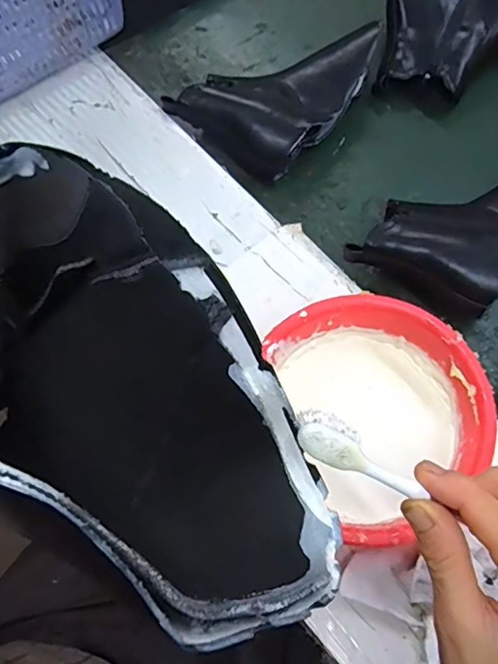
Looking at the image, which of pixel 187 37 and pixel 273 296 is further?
pixel 187 37

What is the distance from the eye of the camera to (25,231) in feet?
0.878

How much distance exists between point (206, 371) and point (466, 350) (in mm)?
283

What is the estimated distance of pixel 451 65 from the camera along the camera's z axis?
63.9cm

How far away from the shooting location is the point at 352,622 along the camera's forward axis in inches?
15.71

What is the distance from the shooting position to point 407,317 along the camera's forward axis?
428 millimetres

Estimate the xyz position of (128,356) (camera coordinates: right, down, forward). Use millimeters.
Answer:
(-47, 10, 208)

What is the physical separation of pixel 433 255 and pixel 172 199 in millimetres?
272

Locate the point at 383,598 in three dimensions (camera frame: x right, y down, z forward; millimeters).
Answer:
(108, 213, 398)

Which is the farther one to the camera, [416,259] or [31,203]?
[416,259]

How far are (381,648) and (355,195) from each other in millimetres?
463

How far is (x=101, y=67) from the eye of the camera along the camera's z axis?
2.073 ft

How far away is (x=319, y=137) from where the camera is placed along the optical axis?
24.86 inches

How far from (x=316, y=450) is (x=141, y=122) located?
0.492 m

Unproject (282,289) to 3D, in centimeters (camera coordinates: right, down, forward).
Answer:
(3.3, -4.0, 51.7)

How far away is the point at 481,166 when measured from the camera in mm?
623

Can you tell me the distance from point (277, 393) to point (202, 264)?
5.7 centimetres

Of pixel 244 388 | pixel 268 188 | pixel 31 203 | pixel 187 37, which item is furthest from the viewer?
pixel 187 37

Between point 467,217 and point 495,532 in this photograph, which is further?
point 467,217

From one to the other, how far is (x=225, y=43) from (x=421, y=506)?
66.1cm

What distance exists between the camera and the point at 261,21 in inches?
28.62

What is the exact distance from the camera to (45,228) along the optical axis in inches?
10.59

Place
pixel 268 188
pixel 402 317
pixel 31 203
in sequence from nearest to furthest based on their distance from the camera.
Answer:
pixel 31 203, pixel 402 317, pixel 268 188
